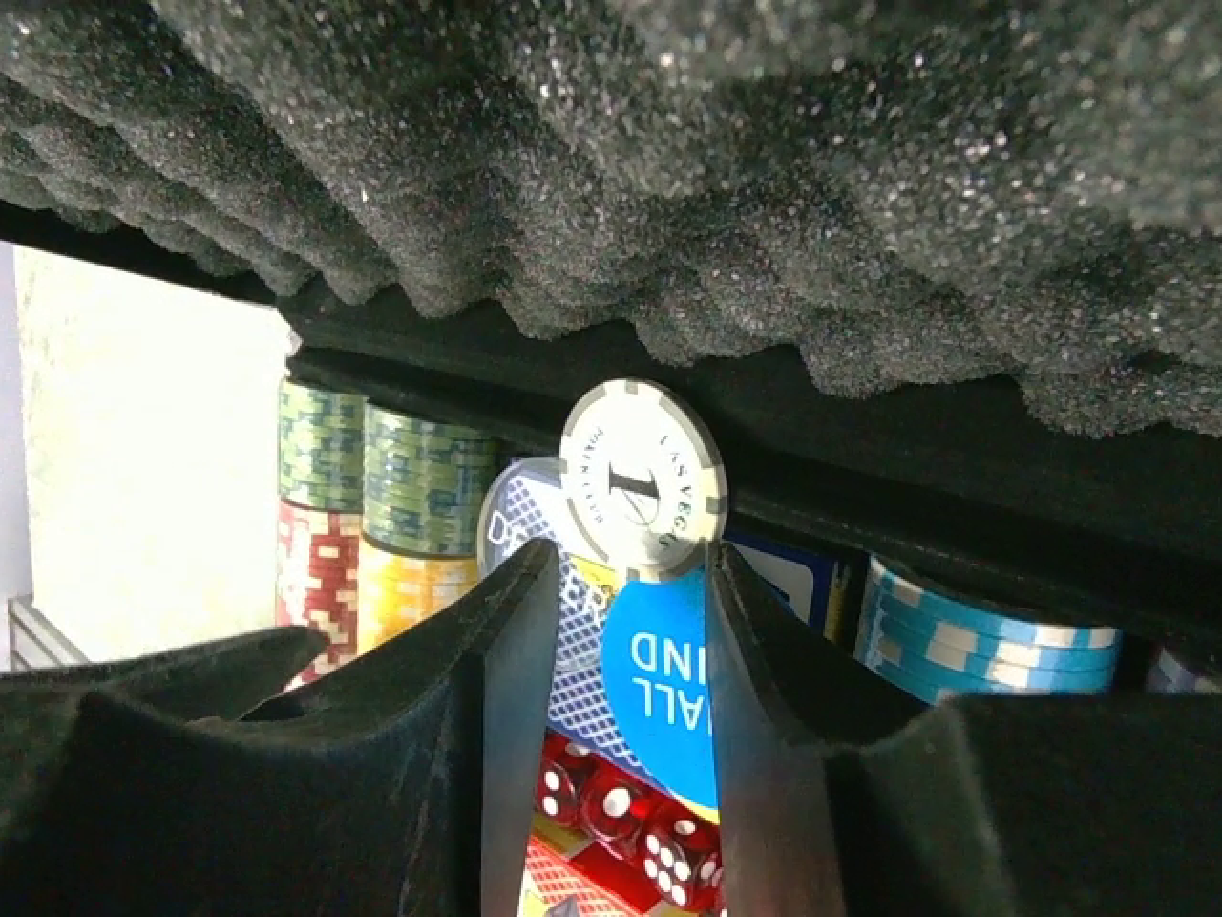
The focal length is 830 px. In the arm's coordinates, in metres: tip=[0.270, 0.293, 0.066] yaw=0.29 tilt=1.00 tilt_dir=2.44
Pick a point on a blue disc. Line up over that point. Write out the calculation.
Blue disc: at (661, 669)
Spot straight below the gripper: (664, 550)
Gap right in the picture ≈ -0.006 m
Gap up in the picture ≈ -0.025 m
Picture right, in the arm's axes = (cos(yaw), sin(yaw)) = (cos(0.29), sin(0.29)) = (0.958, 0.286)
Picture up, in the arm's axes = (-sin(yaw), cos(yaw)) = (-0.286, 0.958)
Move = gap right × picture right + gap up × picture up = -0.006 × (0.958, 0.286) + (-0.025) × (-0.286, 0.958) = (0.001, -0.026) m
New position = tip + move = (0.270, 0.293) + (0.001, -0.026) = (0.271, 0.267) m
Length of the move = √(0.001² + (-0.026)²) = 0.026 m
Lined up before moving (within 0.02 m)? 0.026 ≥ 0.02, so no
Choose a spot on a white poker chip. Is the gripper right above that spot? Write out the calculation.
White poker chip: at (642, 480)
Spot straight below the gripper: (664, 550)
Gap right in the picture ≈ -0.004 m
Gap up in the picture ≈ 0.014 m
Picture right, in the arm's axes = (cos(yaw), sin(yaw)) = (cos(0.29), sin(0.29)) = (0.958, 0.286)
Picture up, in the arm's axes = (-sin(yaw), cos(yaw)) = (-0.286, 0.958)
Move = gap right × picture right + gap up × picture up = -0.004 × (0.958, 0.286) + 0.014 × (-0.286, 0.958) = (-0.008, 0.012) m
New position = tip + move = (0.270, 0.293) + (-0.008, 0.012) = (0.262, 0.305) m
Length of the move = √((-0.008)² + 0.012²) = 0.014 m
Lined up (within 0.02 m)? 0.014 < 0.02, so yes
